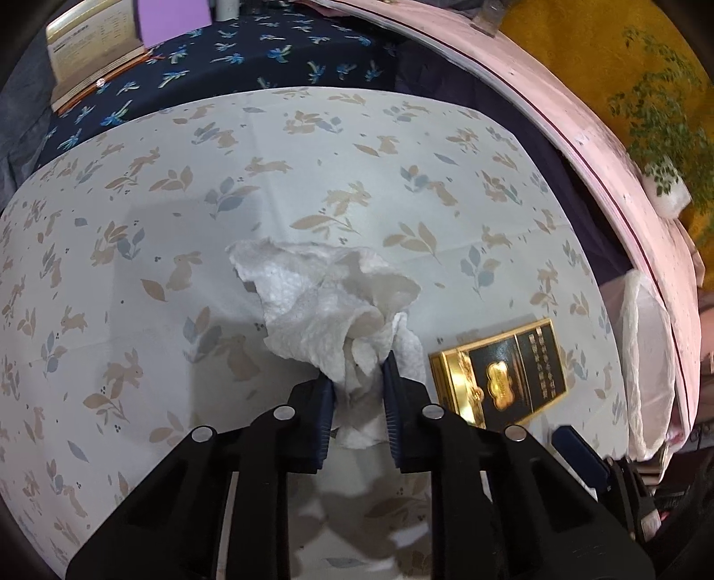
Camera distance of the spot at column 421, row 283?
0.150 metres.
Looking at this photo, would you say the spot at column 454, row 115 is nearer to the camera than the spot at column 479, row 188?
Nope.
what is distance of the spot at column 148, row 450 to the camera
0.088 metres.
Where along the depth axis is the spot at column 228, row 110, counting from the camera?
0.176 metres.
